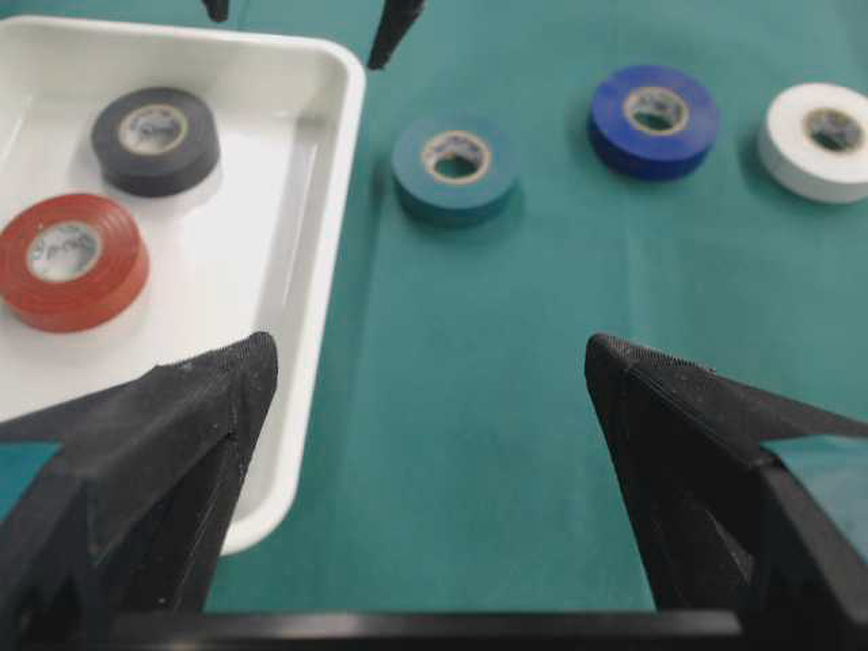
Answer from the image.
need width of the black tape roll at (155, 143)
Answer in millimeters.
Around 66 mm across.
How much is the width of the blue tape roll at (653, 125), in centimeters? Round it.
Probably around 7 cm.
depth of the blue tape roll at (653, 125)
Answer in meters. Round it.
I'd say 0.51 m.
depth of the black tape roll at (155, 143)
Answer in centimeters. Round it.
Its depth is about 50 cm.
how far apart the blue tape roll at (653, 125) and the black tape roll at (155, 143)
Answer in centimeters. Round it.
About 29 cm apart.
